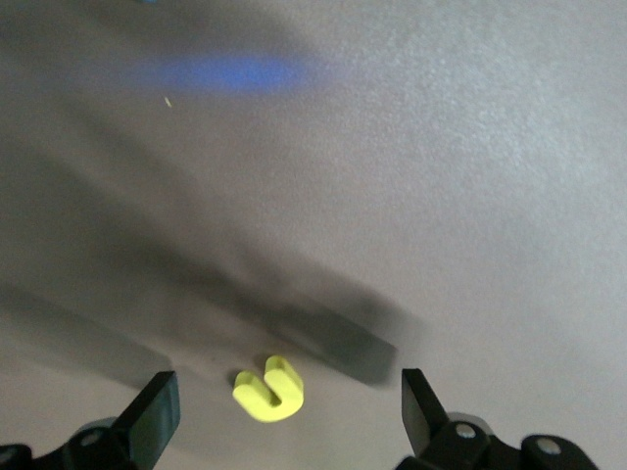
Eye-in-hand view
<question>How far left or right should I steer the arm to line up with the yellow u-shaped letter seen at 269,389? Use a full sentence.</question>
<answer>Relative to the jaws, the side-to-side position of the yellow u-shaped letter seen at 269,389 is 0.8 cm to the left.</answer>
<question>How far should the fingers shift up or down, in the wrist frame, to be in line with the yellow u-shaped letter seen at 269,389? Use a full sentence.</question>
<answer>In the eye-in-hand camera, the up/down gap between the gripper's aim and the yellow u-shaped letter seen at 269,389 is 0.1 cm down.</answer>
